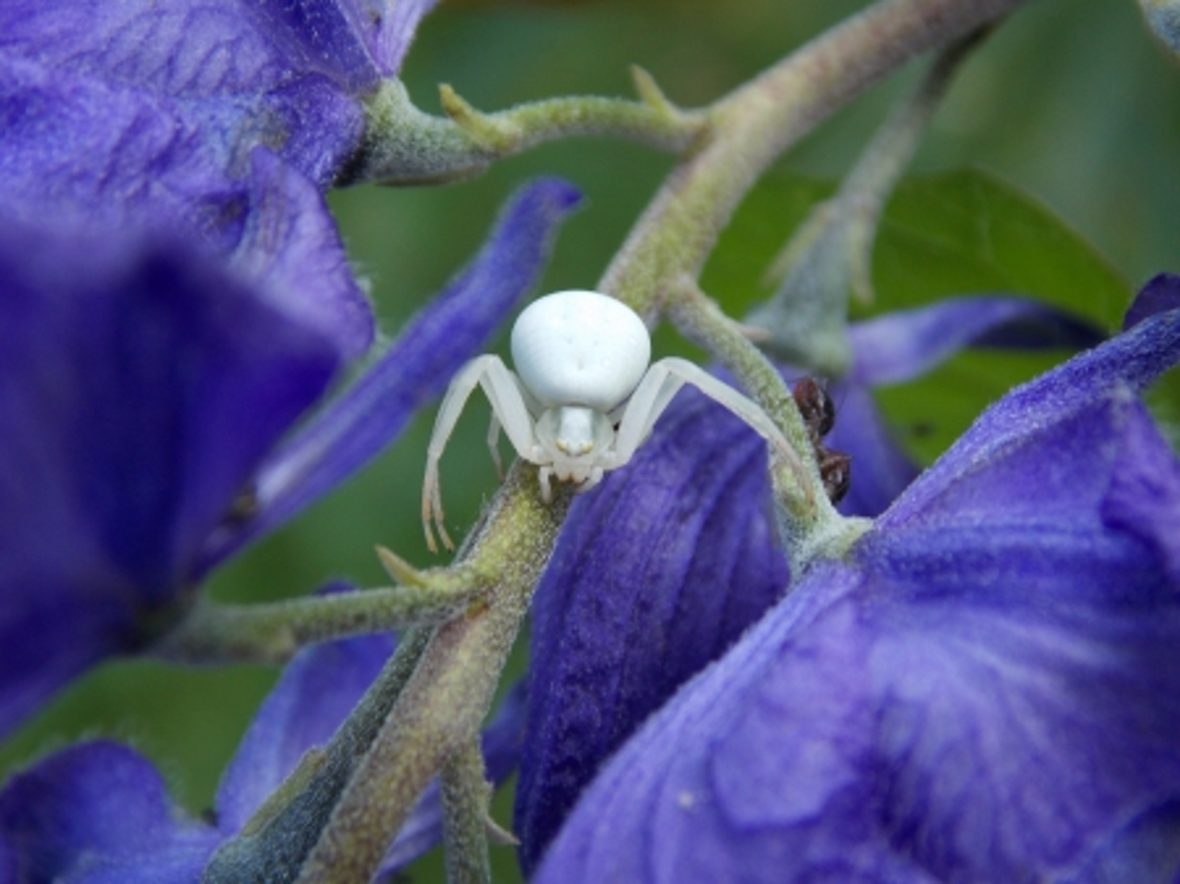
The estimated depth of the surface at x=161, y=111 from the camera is 12.4 centimetres.
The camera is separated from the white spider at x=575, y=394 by 13.6 centimetres.
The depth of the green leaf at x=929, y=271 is 18.3 centimetres.
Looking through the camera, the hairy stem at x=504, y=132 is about 13.4 centimetres away.
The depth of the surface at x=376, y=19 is 13.3 centimetres.
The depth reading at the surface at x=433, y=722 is 11.2 centimetres.
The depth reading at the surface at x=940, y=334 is 16.4 centimetres.
